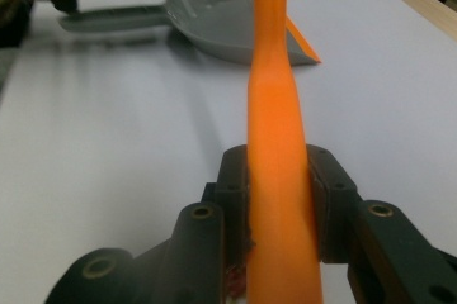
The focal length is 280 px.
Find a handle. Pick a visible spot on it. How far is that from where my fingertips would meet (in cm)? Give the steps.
Where the fingertips would meet: pixel (272, 167), depth ≈ 11.2 cm
Handle: pixel (133, 17), depth ≈ 28.2 cm
Forward = object depth - fingertip depth = 28.2 - 11.2 = 17.0 cm
Right of the fingertips ≈ -12.9 cm
Down from the fingertips ≈ -14.5 cm
Distance = √(forward² + right² + down²) = √(17.0² + (-12.9)² + (-14.5)²) = 25.8 cm
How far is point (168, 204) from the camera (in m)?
0.193
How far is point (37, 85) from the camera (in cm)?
26.8
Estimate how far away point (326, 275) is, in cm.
16.6
